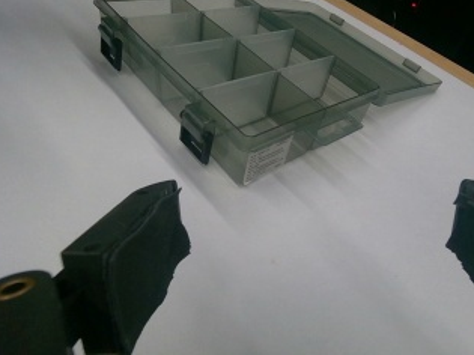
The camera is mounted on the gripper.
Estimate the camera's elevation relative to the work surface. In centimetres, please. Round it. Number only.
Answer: 16
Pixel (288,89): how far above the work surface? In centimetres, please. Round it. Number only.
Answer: 4
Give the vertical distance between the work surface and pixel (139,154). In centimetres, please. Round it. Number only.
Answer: 0
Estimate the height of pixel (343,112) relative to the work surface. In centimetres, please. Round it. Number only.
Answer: 4
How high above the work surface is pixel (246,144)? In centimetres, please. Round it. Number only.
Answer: 4
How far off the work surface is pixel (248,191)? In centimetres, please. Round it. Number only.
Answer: 0
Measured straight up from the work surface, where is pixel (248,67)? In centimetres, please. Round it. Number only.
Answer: 3
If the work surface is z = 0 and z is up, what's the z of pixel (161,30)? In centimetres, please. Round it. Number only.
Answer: 3
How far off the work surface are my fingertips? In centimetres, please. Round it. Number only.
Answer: 8
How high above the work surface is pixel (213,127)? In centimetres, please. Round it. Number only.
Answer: 3
